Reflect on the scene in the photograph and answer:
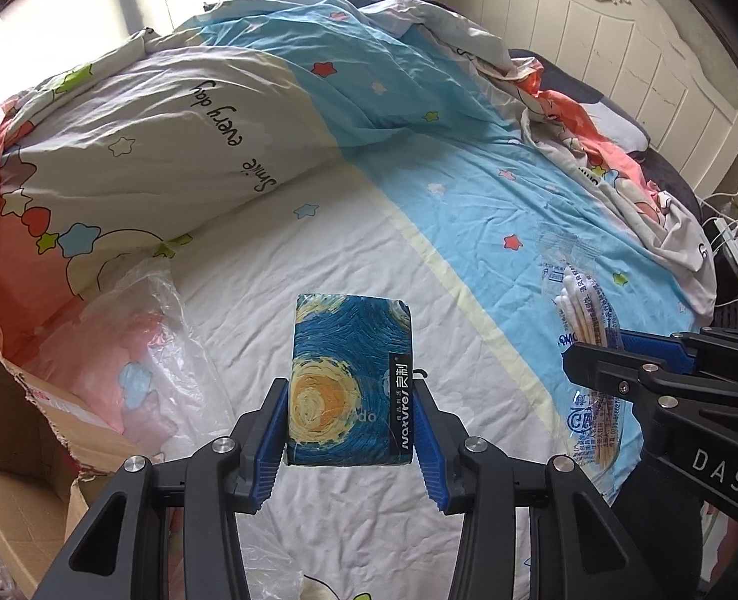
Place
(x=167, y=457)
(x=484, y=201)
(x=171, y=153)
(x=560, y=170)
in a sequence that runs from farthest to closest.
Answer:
1. (x=560, y=170)
2. (x=484, y=201)
3. (x=171, y=153)
4. (x=167, y=457)

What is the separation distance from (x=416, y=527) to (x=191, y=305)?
358mm

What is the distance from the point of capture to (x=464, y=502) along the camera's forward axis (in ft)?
0.20

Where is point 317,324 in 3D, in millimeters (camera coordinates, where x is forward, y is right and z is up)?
(108, -18, -9)

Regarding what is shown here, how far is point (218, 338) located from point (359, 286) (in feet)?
0.58

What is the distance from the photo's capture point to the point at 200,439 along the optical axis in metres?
0.25

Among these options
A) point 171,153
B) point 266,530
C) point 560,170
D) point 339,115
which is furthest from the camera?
point 560,170

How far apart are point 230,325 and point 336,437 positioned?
11.01 inches

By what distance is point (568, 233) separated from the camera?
41.2 centimetres

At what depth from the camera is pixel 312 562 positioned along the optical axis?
0.21 meters

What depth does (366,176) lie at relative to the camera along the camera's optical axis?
0.46 metres

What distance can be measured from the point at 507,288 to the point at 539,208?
7.18 inches

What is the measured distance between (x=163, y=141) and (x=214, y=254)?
0.566ft

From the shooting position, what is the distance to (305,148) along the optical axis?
1.326ft

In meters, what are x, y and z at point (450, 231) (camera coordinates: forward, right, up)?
(0.401, 0.112, 0.093)

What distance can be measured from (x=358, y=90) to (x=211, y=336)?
1.316ft

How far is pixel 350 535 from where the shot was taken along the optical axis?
0.23 m

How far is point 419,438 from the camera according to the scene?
93 millimetres

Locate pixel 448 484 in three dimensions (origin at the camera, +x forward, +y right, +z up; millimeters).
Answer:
(67, 21, -47)

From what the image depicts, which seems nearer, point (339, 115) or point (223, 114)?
point (223, 114)

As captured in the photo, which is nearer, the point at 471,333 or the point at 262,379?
the point at 262,379

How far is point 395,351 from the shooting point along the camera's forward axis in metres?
0.11
